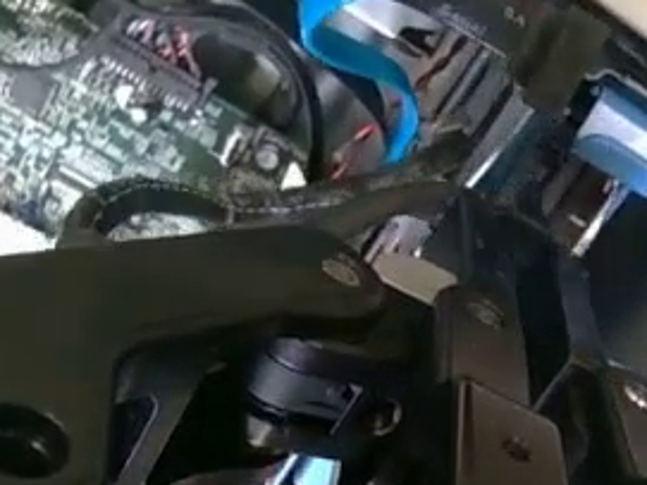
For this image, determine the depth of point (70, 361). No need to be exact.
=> 8 cm
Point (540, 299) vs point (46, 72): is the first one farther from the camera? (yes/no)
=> no
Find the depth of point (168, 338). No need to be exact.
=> 9 cm
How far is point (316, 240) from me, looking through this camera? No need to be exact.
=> 12 cm
